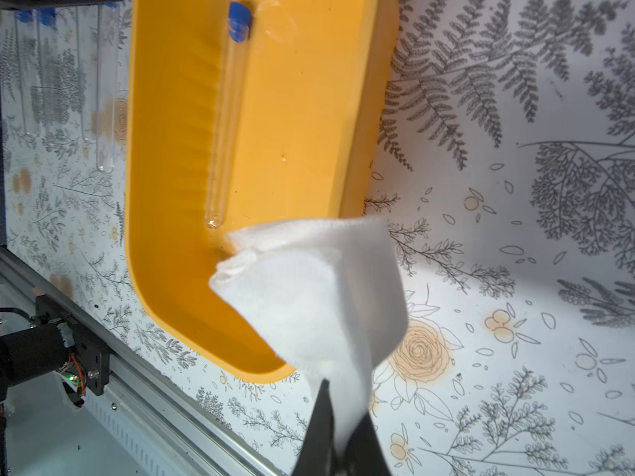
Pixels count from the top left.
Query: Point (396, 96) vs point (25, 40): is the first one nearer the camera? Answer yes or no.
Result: yes
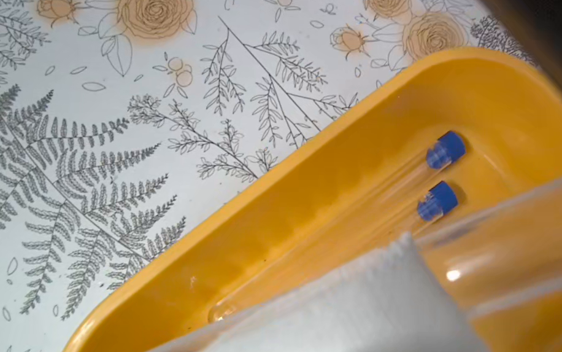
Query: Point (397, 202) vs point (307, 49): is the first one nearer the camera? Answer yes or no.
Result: yes
